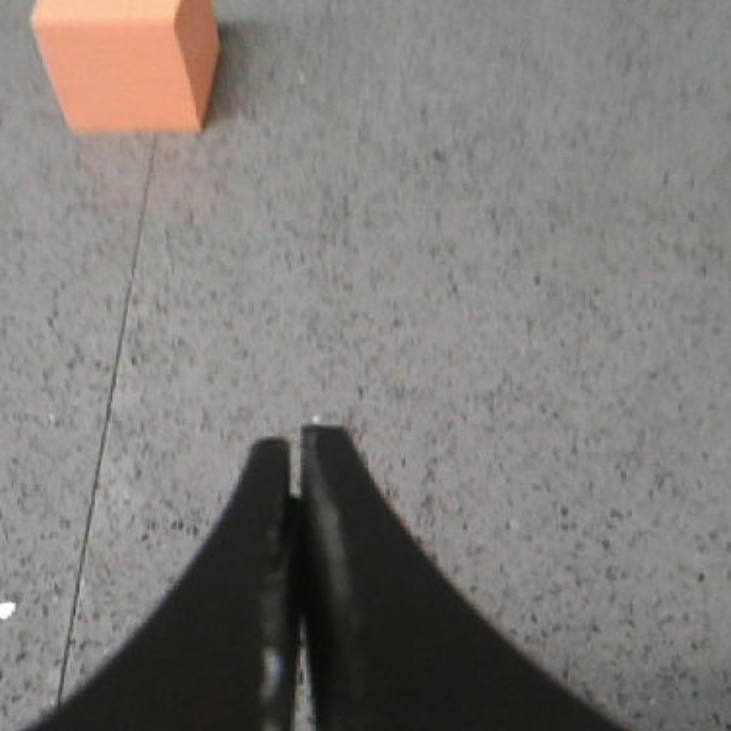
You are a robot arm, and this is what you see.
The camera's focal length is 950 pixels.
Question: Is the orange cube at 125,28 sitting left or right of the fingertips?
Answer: left

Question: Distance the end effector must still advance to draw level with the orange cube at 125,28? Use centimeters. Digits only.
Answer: 29.0

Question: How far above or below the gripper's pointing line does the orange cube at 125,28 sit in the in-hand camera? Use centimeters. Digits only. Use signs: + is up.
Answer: +1.7

